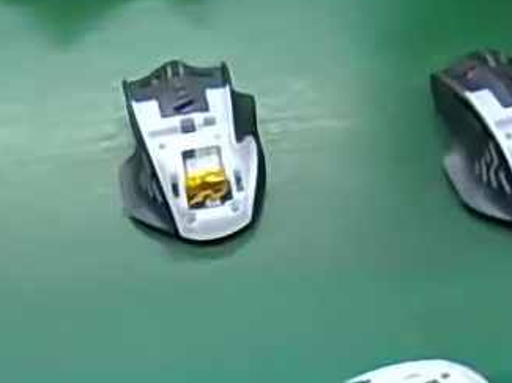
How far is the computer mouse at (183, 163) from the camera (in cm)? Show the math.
Endpoints: (186, 62), (186, 242)
Physical span ≈ 9.5 cm
Apparent span = 242 - 62 = 180 px
Focal length ≈ 960 px
Distance = focal length · physical span / apparent span = 960 · 9.5 / 180 = 50.7 cm
